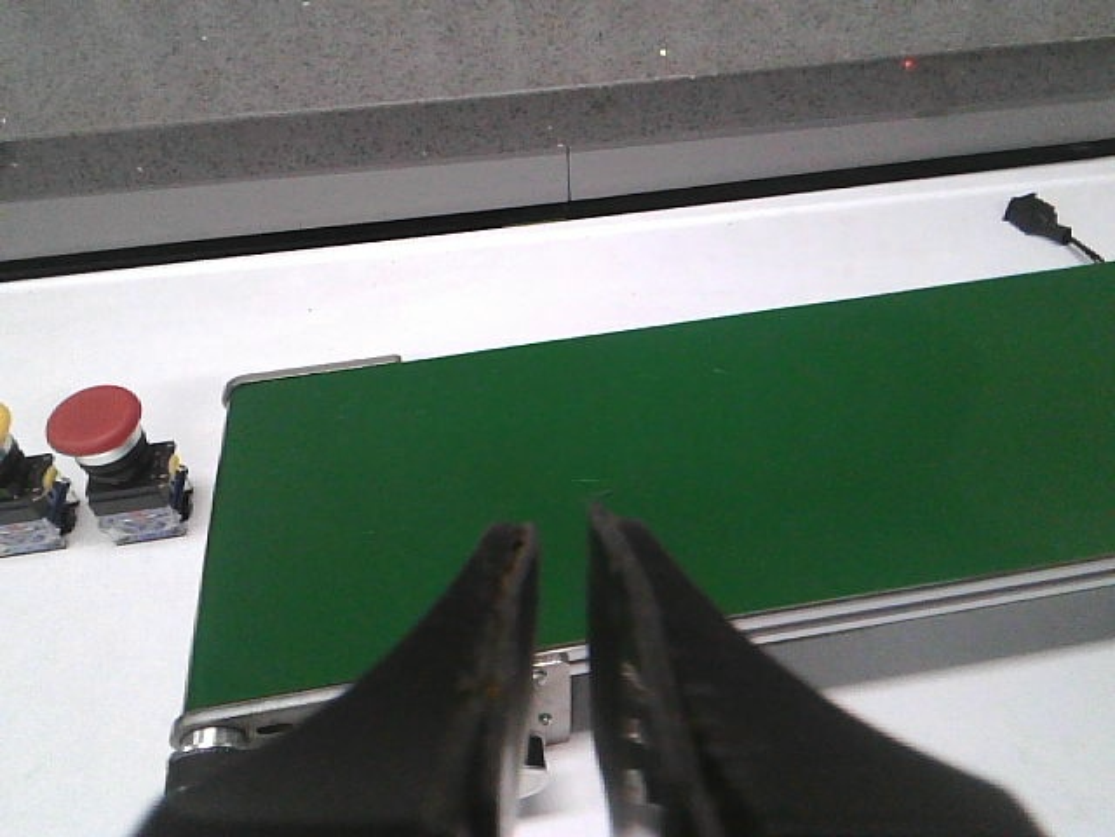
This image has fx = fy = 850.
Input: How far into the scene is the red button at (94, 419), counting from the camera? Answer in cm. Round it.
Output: ~37 cm
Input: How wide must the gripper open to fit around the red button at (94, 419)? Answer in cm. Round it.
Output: ~4 cm
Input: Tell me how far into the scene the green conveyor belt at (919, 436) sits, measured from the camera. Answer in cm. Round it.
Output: ~35 cm
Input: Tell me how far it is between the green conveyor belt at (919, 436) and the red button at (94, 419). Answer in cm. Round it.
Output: ~34 cm
